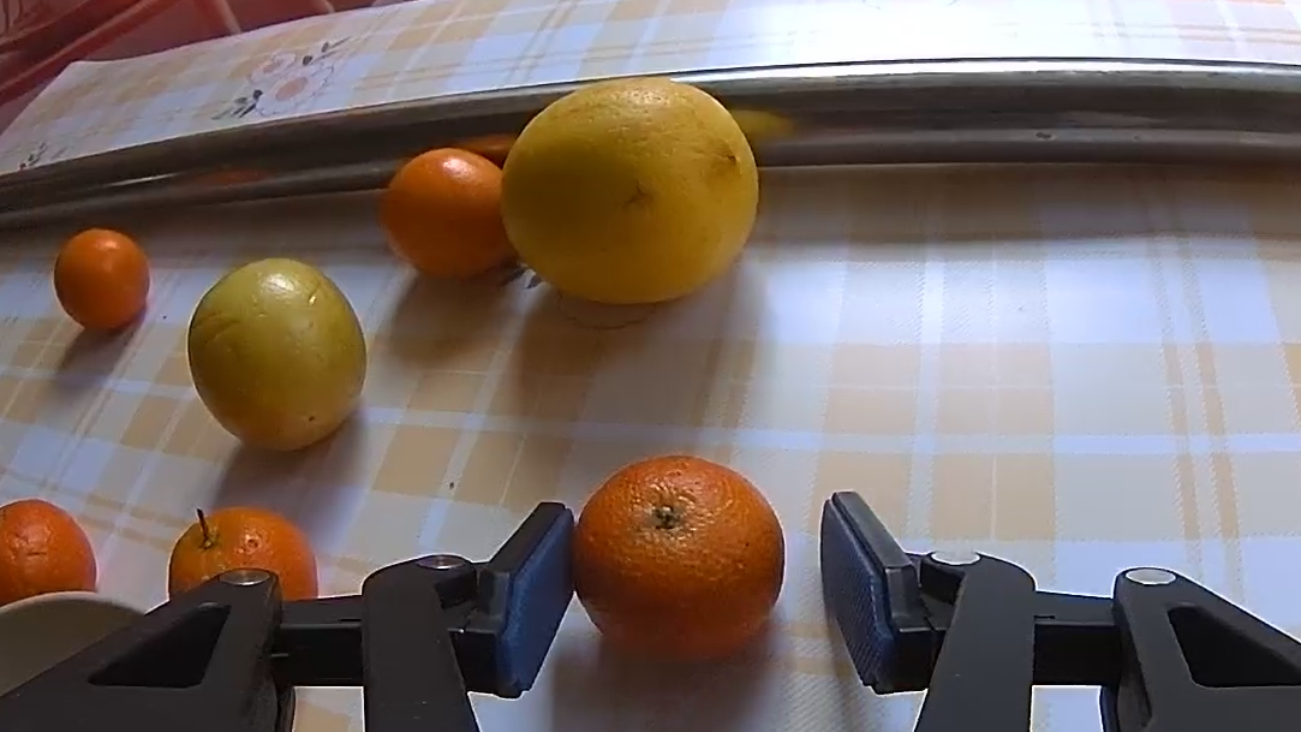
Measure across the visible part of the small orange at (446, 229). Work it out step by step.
True size ≈ 3.6 cm
Edges: (432, 150), (455, 279)
Size in the image = sqrt((455 - 432)^2 + (279 - 150)^2) = 131 px
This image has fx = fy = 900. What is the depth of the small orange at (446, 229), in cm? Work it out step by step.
Depth = focal length * true size / size in the image = 900 * 3.6 / 131 = 24.7 cm
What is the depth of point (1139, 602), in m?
0.085
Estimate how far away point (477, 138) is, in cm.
25.8
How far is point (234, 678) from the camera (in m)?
0.068
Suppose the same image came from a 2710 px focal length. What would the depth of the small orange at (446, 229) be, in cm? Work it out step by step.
Depth = focal length * true size / size in the image = 2710 * 3.6 / 131 = 74.5 cm
